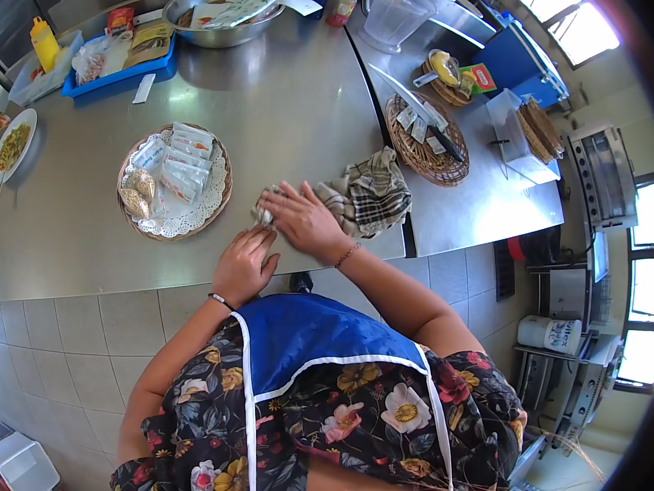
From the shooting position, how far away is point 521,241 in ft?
5.289

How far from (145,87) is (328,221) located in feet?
1.647

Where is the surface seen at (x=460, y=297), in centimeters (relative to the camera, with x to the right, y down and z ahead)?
(99.0, 36.3, 164.6)

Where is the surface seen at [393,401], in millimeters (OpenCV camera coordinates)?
(61, 129, 179)

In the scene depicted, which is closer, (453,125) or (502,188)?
(453,125)

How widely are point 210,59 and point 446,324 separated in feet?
2.570

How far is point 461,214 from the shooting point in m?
0.585

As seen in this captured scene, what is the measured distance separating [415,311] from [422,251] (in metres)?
0.215

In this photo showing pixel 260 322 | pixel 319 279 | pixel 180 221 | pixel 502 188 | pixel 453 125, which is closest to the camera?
pixel 260 322

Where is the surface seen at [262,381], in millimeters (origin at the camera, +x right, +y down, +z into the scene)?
(-57, 128, 208)

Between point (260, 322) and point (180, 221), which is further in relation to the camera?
point (180, 221)

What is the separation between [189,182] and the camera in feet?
1.180

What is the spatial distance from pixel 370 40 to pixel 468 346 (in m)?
0.828

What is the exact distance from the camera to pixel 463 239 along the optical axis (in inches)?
22.77

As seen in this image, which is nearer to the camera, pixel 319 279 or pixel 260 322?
pixel 260 322

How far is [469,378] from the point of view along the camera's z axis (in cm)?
19.3

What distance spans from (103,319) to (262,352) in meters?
1.398

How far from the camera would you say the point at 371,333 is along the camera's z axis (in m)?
0.234

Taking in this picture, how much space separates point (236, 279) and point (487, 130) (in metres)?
0.949

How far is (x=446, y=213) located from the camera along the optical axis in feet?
1.856

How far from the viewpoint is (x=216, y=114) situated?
4.666ft

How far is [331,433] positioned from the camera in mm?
165

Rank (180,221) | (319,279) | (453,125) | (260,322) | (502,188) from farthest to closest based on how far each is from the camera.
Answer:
(319,279), (502,188), (453,125), (180,221), (260,322)
